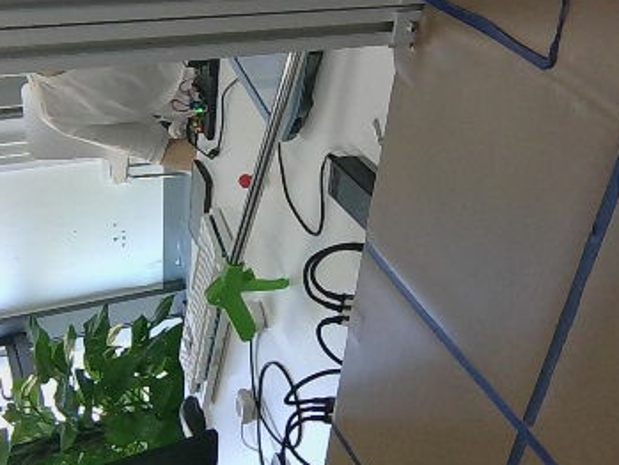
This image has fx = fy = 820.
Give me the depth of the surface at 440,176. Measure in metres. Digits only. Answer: 0.631
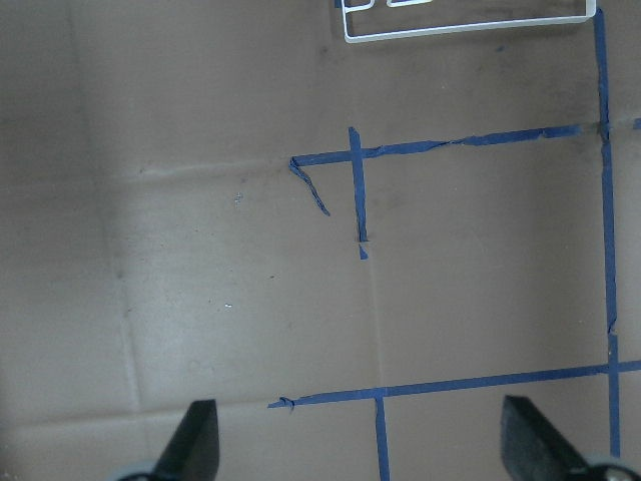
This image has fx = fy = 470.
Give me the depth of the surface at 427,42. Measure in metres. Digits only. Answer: 0.433
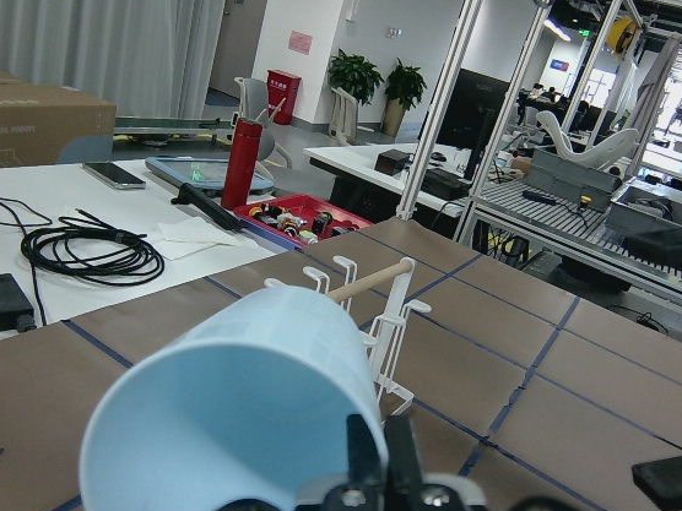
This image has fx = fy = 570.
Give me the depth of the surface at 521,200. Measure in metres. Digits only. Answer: 2.105
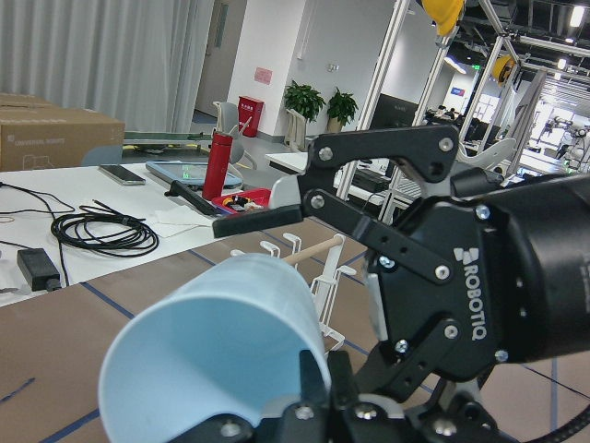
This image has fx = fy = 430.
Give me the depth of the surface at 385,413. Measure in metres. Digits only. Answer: 0.114
